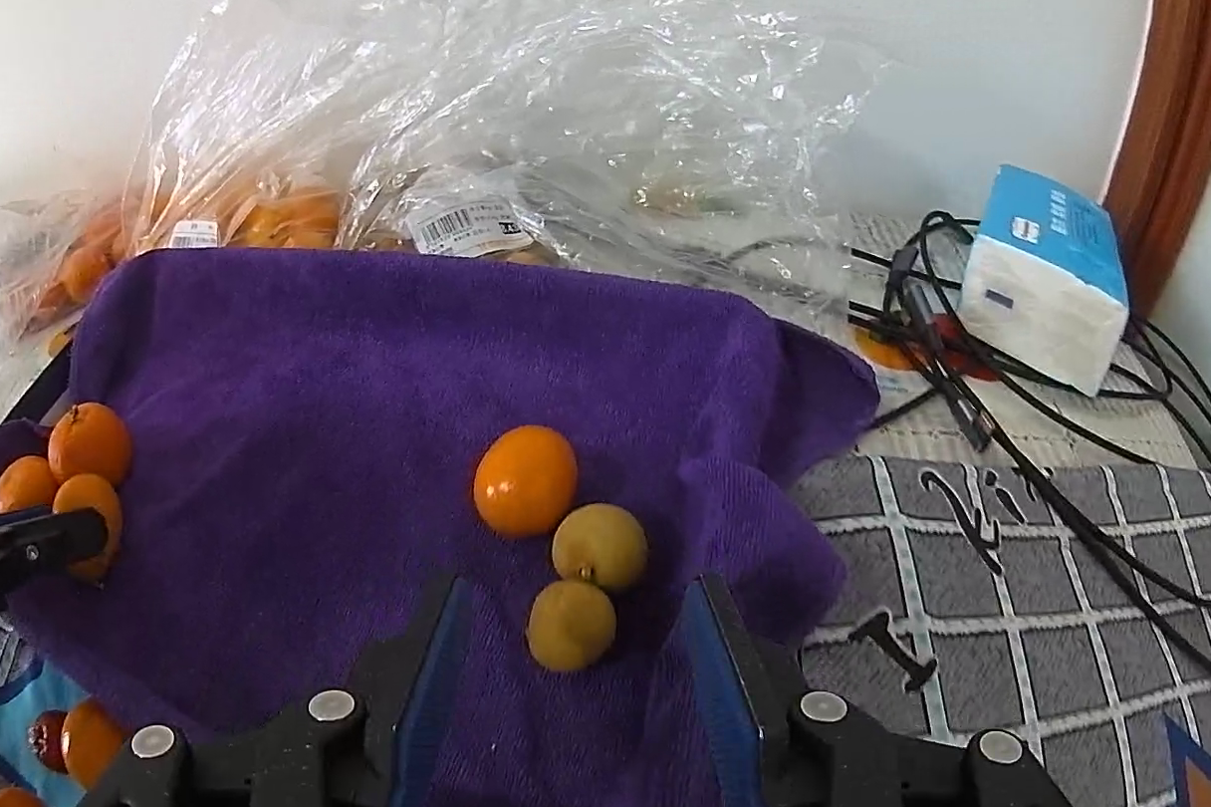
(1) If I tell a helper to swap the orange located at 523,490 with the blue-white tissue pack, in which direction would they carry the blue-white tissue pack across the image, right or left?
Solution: left
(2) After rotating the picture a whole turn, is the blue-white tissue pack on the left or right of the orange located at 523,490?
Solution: right
